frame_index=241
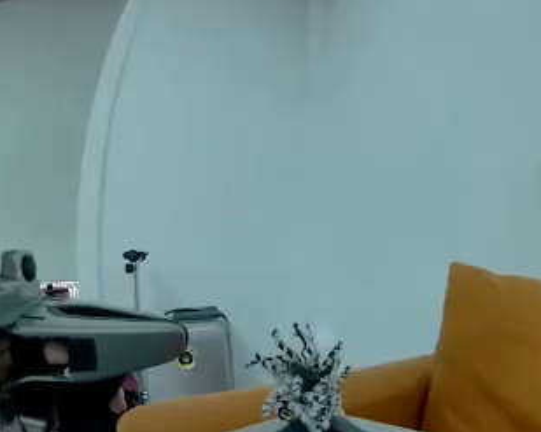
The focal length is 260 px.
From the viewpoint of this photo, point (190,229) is 116.2 centimetres away.
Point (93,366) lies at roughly 12.2 centimetres from the camera.
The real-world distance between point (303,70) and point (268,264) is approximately 105.1 centimetres.
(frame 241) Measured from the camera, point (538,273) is 31.9 centimetres away.
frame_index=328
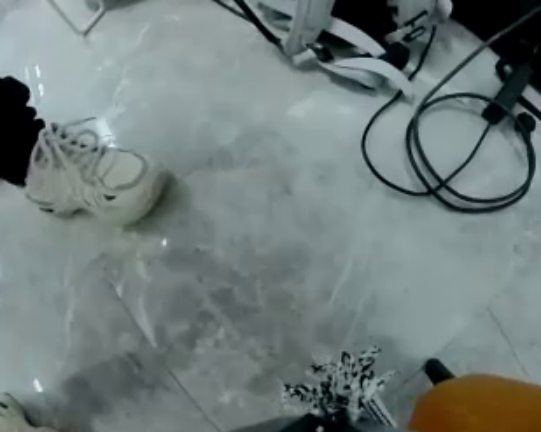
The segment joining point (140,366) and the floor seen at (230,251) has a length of 21.1 centimetres.
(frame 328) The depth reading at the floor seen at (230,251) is 36.2 centimetres.
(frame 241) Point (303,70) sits 142.5 centimetres from the camera.
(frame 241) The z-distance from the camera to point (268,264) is 120.0 centimetres.
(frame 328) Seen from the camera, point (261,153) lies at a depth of 40.3 centimetres.
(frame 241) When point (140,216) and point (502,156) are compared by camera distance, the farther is point (140,216).
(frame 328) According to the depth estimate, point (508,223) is 31.2 centimetres from the camera.
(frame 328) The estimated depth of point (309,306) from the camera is 31.9 centimetres.
